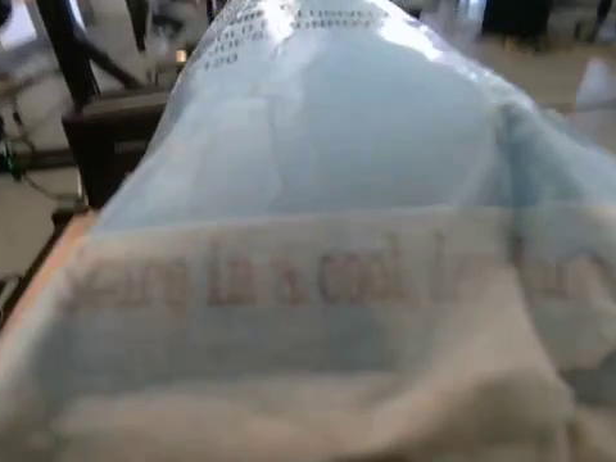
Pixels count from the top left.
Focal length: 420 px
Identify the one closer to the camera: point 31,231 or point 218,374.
point 218,374
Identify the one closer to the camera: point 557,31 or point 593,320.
point 593,320
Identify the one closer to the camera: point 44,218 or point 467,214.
point 467,214
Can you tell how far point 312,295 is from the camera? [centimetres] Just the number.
5.4
